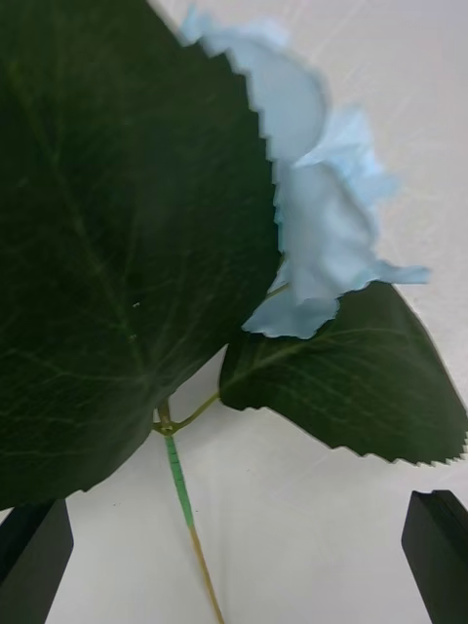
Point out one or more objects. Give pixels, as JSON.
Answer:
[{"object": "stem", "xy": [185, 497]}]

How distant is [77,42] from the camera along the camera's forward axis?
0.080 m

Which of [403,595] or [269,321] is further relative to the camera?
[403,595]

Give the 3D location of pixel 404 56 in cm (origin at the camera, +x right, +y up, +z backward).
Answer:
(7.0, 10.4, -15.3)

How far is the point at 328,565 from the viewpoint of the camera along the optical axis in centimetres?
18.7

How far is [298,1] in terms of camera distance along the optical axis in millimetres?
148

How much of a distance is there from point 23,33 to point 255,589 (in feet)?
0.757

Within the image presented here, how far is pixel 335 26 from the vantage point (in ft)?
0.491

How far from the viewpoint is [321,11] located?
149mm

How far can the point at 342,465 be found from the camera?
179 millimetres

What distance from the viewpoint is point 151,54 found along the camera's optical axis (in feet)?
0.265

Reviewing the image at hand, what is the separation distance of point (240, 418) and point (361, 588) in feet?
0.363

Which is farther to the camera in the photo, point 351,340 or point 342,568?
point 342,568

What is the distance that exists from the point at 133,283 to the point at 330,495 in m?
0.153

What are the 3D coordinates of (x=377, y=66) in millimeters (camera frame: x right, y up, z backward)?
(60, 99, -153)

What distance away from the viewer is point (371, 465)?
0.591 ft

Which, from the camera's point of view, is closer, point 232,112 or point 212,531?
point 232,112
